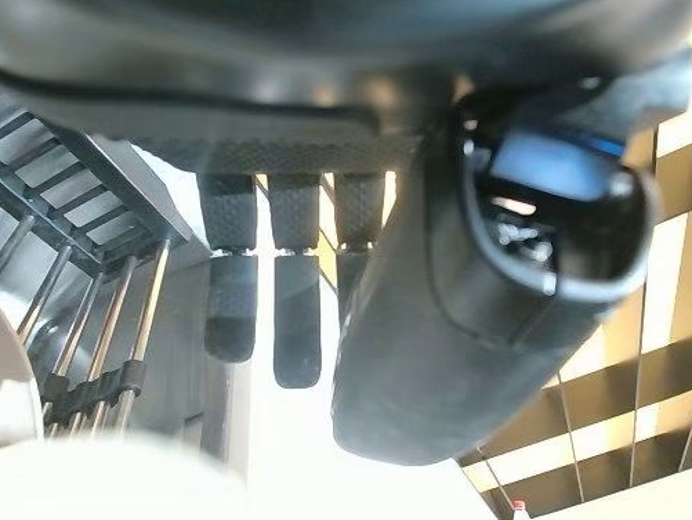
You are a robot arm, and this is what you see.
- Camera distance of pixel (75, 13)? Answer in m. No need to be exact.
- 0.05 m
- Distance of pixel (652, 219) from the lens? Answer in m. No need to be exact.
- 0.05 m
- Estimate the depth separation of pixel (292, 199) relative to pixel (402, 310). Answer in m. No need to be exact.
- 0.06 m
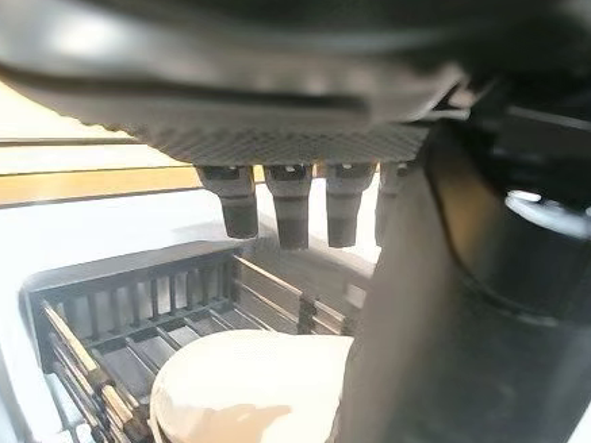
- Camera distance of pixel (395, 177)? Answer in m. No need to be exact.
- 0.10 m
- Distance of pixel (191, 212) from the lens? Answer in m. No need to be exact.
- 0.49 m
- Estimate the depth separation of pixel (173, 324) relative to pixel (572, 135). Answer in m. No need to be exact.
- 0.39 m
